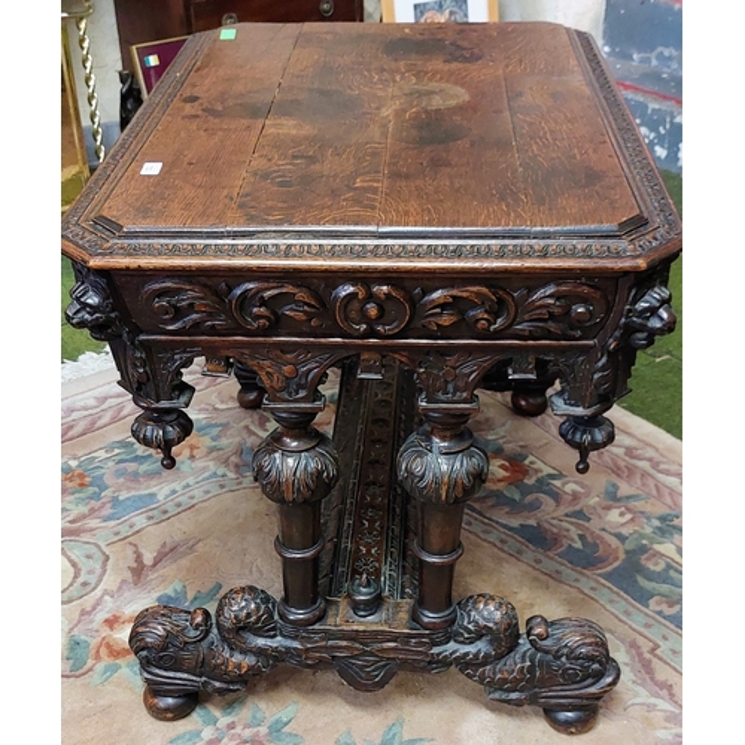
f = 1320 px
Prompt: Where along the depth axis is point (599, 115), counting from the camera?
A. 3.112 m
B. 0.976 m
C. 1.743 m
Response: C. 1.743 m

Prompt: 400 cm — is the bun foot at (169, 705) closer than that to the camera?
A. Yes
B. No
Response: A. Yes

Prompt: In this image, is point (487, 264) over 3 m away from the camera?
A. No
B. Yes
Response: A. No

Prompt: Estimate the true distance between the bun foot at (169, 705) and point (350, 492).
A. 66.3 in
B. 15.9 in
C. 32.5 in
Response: B. 15.9 in

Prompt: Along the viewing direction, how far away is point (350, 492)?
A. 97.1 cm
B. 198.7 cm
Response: B. 198.7 cm

